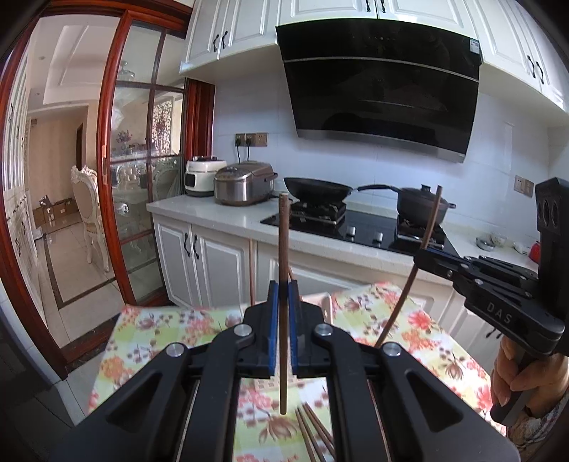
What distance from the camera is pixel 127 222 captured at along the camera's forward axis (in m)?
1.14

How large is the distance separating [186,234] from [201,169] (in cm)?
43.8

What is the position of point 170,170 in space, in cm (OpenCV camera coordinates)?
(-83.0, -46.7, 140.5)

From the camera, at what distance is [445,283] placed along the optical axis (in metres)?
0.54

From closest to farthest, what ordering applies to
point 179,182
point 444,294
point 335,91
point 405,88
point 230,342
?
point 230,342, point 444,294, point 405,88, point 335,91, point 179,182

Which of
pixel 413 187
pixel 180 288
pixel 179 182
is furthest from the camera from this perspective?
pixel 179 182

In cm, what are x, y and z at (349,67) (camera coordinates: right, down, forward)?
(28.5, -72.4, 72.3)

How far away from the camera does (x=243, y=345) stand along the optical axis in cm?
7.1

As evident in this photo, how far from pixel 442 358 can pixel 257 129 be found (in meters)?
1.47

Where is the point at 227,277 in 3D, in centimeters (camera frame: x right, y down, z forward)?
(-26.4, 20.3, 98.9)

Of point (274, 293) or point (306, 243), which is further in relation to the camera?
point (306, 243)

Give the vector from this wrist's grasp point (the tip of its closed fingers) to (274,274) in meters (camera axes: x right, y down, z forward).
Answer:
(-0.035, 0.123, 0.720)

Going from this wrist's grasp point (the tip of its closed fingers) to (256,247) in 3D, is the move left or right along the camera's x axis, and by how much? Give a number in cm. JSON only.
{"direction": "left", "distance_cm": 10.5}

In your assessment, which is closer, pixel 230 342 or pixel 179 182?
pixel 230 342

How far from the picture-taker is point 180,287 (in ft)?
4.05

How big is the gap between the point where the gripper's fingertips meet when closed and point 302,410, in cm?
29.7

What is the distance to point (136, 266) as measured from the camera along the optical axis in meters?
1.26

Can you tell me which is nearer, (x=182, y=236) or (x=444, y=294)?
(x=444, y=294)

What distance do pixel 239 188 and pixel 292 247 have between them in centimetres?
49.2

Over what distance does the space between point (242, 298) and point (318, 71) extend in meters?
1.12

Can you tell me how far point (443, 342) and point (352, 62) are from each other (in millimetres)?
1062

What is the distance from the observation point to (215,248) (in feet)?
3.15

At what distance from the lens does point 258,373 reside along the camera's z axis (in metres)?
0.06

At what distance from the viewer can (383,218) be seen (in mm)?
1018

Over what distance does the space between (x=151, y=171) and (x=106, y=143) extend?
1.405 ft

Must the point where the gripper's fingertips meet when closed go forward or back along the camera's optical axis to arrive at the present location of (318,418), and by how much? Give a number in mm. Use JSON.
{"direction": "forward", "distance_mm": 129}

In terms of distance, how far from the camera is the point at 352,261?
660 mm
